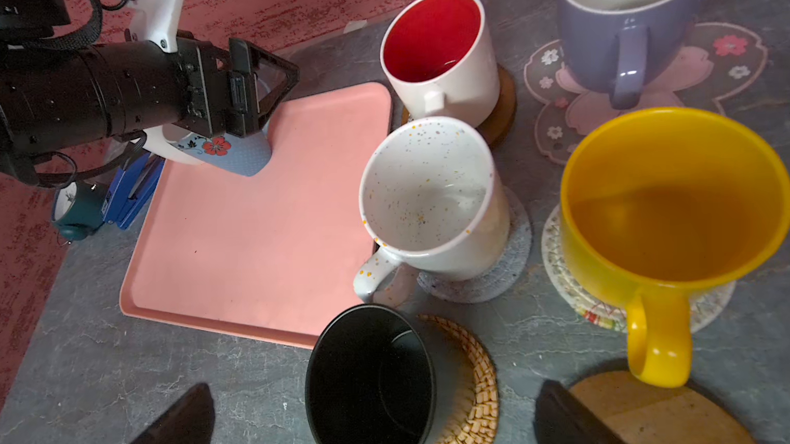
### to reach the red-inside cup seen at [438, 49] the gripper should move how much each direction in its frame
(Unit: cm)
7 to the right; 6 up; 28 forward

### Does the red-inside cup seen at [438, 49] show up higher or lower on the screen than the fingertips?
higher

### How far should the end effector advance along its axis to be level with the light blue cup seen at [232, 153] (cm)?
32

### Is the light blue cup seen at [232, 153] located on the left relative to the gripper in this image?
yes

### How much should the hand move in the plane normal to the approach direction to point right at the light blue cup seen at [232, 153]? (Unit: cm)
15 to the left; 4 down

